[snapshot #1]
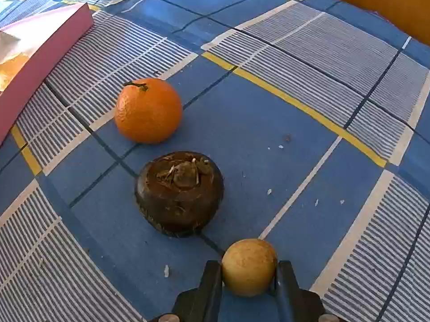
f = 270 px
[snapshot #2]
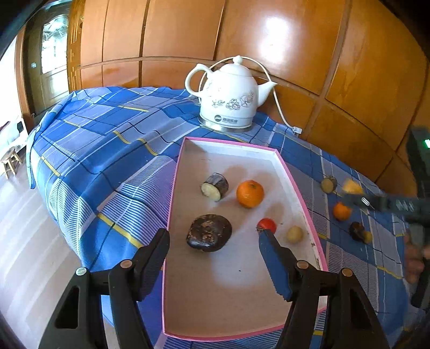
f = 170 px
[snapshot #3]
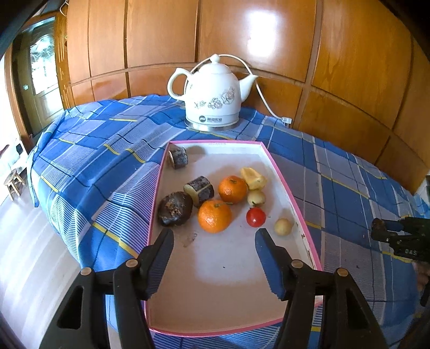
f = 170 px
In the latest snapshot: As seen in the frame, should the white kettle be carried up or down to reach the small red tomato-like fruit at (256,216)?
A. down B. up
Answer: A. down
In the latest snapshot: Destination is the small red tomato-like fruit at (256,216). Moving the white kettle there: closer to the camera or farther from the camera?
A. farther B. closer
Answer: B. closer
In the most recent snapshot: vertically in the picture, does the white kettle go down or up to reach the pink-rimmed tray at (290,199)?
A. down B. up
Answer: A. down
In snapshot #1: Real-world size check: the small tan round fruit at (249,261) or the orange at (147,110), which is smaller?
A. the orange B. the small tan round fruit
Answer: B. the small tan round fruit
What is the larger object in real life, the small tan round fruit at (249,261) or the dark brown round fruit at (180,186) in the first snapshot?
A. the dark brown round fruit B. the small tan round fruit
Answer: A. the dark brown round fruit
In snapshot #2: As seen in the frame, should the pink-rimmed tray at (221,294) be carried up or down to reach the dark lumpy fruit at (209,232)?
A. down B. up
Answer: B. up
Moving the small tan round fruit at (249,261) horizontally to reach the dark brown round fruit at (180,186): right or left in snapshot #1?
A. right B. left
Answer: B. left
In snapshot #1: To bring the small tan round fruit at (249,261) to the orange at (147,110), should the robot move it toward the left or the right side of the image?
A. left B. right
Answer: A. left
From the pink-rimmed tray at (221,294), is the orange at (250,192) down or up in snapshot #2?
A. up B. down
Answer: A. up
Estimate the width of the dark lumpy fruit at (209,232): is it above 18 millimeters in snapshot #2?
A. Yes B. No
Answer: A. Yes
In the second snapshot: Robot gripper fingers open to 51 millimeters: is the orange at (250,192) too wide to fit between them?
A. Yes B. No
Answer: B. No
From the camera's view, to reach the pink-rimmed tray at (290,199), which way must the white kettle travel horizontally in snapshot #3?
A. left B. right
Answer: B. right
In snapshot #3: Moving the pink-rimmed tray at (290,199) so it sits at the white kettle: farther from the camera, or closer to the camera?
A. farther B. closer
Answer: A. farther
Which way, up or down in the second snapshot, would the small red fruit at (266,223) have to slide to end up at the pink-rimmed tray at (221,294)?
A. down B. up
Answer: A. down
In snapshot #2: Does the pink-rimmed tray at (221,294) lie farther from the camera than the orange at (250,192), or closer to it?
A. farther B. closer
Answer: B. closer
